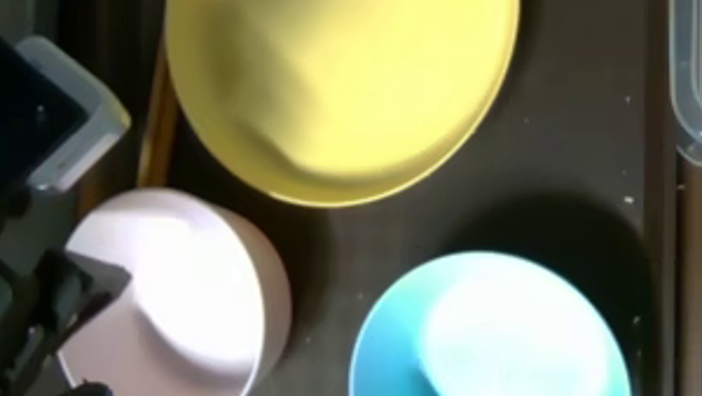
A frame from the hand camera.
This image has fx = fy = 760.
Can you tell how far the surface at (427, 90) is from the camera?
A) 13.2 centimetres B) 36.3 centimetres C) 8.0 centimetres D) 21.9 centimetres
B
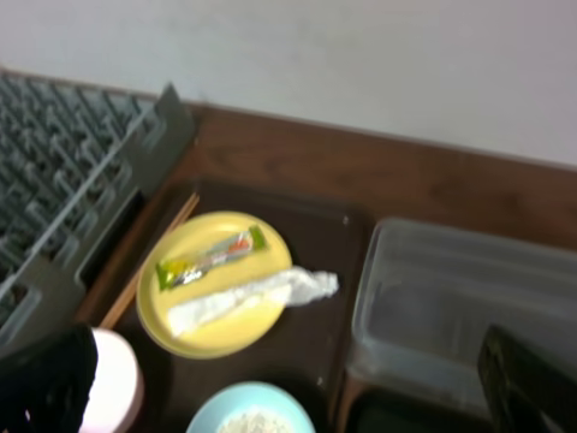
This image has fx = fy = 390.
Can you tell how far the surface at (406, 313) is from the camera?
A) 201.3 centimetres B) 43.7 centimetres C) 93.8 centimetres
B
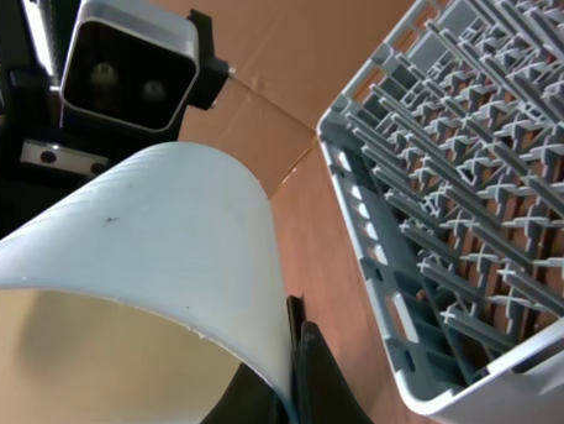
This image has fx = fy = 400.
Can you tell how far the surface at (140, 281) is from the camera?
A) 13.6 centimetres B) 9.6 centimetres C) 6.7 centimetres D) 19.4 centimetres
C
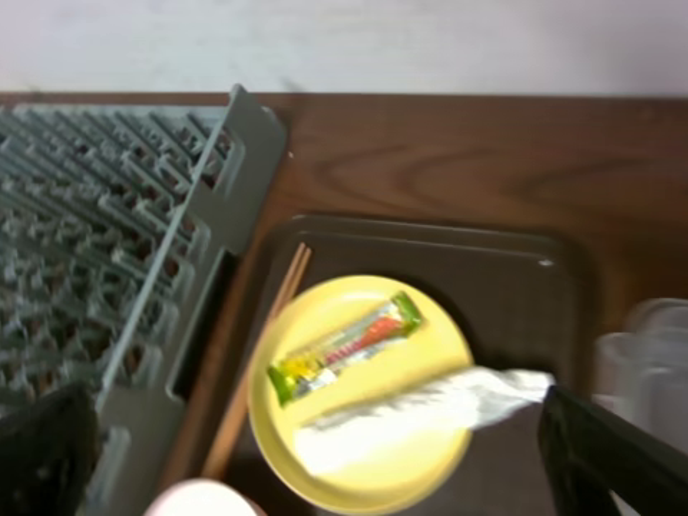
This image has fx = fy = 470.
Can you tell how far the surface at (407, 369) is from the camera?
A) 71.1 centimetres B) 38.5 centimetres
B
